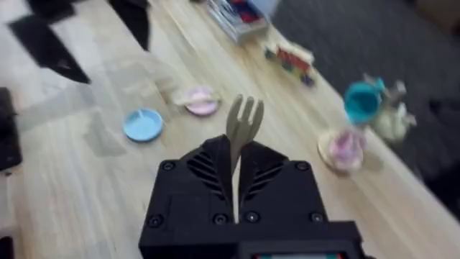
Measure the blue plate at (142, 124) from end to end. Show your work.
Actual span ≈ 7.8 cm
Edges: (123, 125), (162, 125)
Apparent span = 162 − 123 = 39 px
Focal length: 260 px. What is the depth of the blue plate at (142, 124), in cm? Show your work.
Distance from the camera = focal length × actual span ÷ apparent span = 260 × 7.8 ÷ 39 = 52.0 cm
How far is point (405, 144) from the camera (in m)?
1.691
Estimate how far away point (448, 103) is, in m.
1.891
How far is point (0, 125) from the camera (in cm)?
48.9
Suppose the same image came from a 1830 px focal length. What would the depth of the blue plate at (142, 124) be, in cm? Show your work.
Distance from the camera = focal length × actual span ÷ apparent span = 1830 × 7.8 ÷ 39 = 366.0 cm
